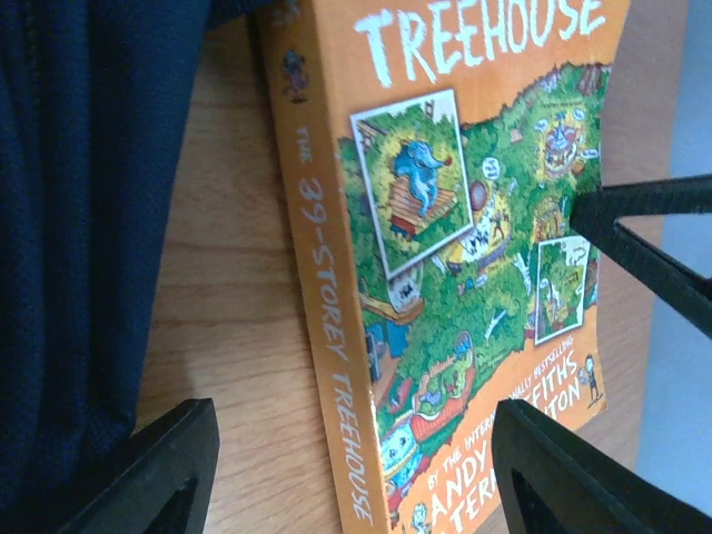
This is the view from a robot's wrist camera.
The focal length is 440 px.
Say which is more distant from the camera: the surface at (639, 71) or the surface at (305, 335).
The surface at (639, 71).
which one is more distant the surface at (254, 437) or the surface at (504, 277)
The surface at (504, 277).
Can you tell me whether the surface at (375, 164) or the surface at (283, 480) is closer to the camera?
The surface at (375, 164).
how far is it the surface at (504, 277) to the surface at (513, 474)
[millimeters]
74 mm.
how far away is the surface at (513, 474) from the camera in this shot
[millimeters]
86 mm.
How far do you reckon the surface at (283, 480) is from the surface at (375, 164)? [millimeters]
92 mm.
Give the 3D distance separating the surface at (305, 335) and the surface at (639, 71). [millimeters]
264 mm.
